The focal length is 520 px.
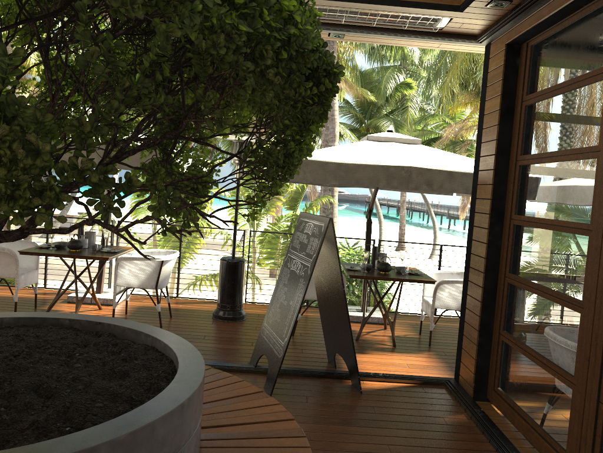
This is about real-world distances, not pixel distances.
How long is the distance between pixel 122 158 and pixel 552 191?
111 inches

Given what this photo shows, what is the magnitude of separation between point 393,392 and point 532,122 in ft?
7.76

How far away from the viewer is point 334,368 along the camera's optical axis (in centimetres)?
474

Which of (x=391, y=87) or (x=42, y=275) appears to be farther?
(x=391, y=87)

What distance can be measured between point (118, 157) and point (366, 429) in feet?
8.66

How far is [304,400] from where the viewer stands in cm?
396

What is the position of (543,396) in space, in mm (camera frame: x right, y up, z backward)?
(1569, -1167, -3388)

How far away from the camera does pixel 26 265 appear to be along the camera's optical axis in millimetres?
5974

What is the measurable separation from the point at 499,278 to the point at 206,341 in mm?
2855

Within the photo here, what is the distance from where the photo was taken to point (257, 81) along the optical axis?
123 cm

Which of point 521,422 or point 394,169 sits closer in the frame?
point 521,422

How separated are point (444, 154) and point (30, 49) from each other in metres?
3.85

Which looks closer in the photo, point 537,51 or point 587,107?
point 587,107

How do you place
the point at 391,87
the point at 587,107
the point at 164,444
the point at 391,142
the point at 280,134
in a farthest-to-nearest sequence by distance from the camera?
the point at 391,87, the point at 391,142, the point at 587,107, the point at 164,444, the point at 280,134

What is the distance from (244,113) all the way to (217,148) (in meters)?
0.57

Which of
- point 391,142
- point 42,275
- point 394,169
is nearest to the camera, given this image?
point 394,169

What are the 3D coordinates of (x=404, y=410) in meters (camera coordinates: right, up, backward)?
(0.78, -1.46, -3.93)

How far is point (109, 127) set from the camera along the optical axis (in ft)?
9.74

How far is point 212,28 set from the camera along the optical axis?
109 cm

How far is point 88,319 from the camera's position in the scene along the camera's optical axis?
8.76 ft

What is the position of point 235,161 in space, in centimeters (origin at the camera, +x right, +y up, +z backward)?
(-76, 64, -606)

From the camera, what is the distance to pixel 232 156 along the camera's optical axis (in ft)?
5.40

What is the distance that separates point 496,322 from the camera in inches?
163
